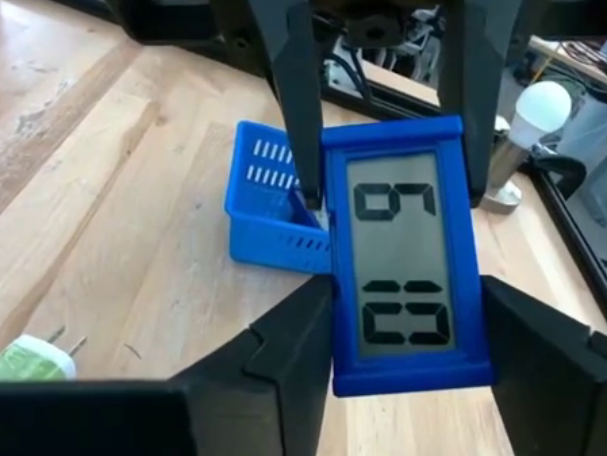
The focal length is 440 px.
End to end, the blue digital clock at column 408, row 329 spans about 0.061 meters.
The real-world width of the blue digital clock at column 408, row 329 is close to 0.033 meters.
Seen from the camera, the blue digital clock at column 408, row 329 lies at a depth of 0.098 meters.
